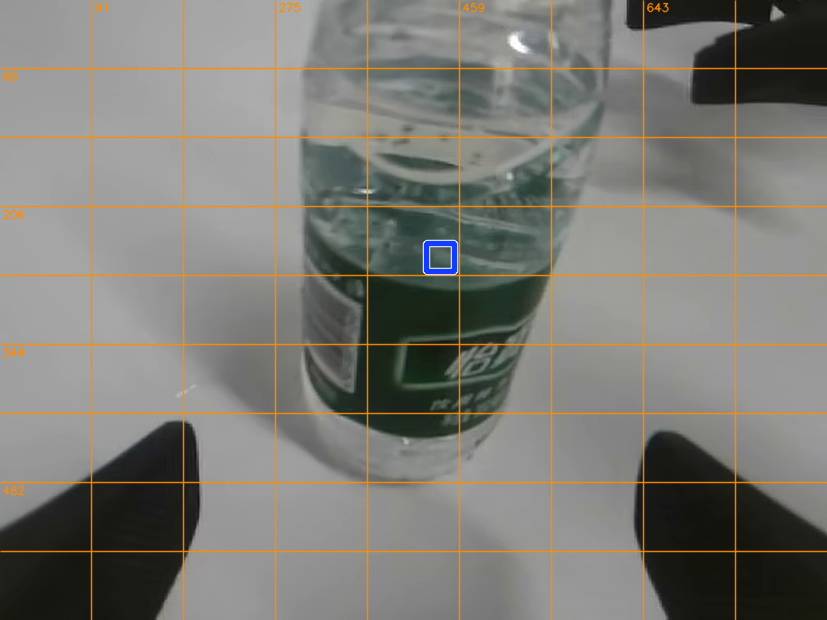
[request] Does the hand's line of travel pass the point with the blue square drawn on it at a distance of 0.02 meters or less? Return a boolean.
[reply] False
